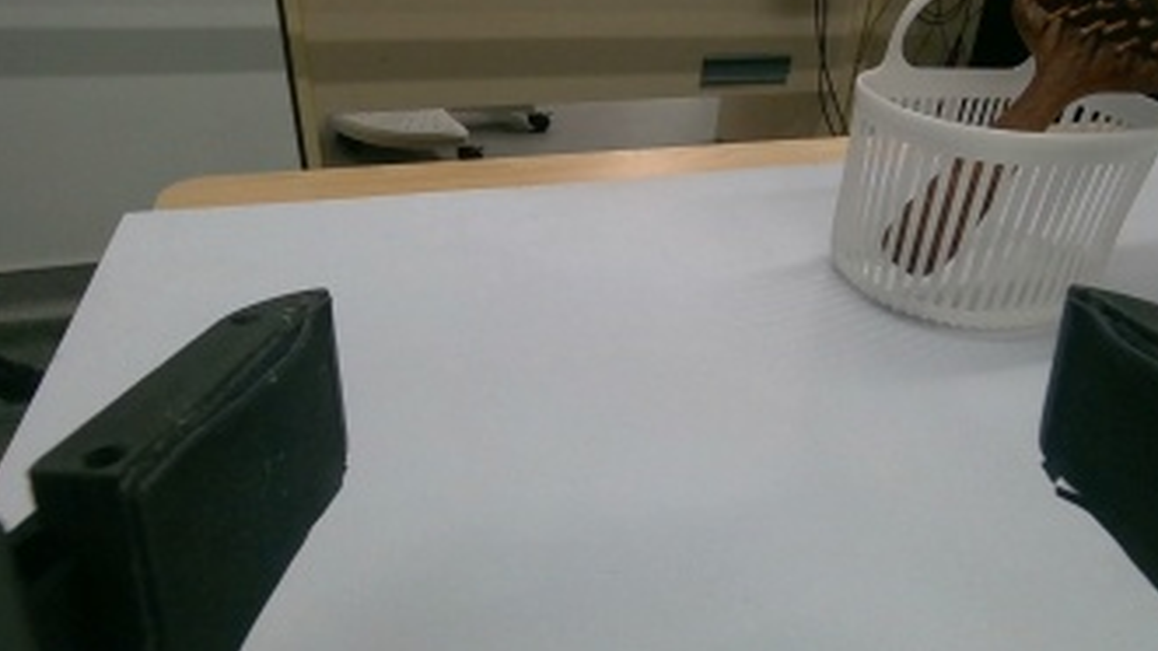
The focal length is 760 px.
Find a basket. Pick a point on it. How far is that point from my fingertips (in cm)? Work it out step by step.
Where the fingertips would meet: at (674, 323), depth ≈ 11.4 cm
Basket: at (1033, 243), depth ≈ 30.9 cm
Ahead = object depth - fingertip depth = 30.9 - 11.4 = 19.5 cm
Right of the fingertips ≈ 16.4 cm
Down from the fingertips ≈ -2.0 cm
Distance = sqrt(ahead^2 + right^2 + down^2) = sqrt(19.5^2 + 16.4^2 + (-2.0)^2) = 25.6 cm
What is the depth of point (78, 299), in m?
1.350
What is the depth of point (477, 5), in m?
1.374
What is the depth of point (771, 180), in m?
0.476
